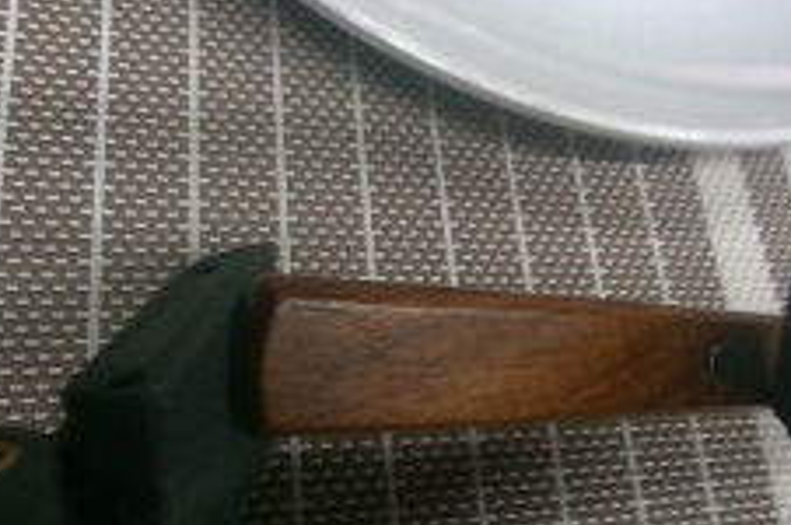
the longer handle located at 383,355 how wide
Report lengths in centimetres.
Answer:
1.4
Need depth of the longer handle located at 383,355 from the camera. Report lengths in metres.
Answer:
0.079
